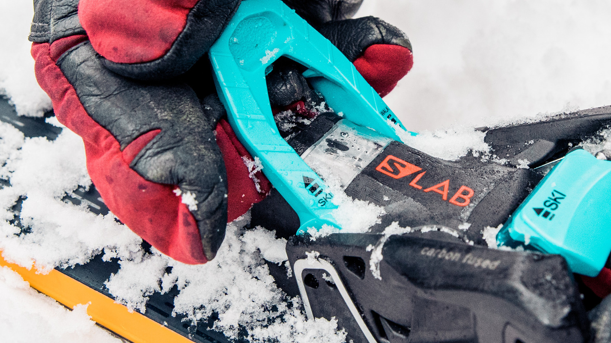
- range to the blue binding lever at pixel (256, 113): 28.9 cm
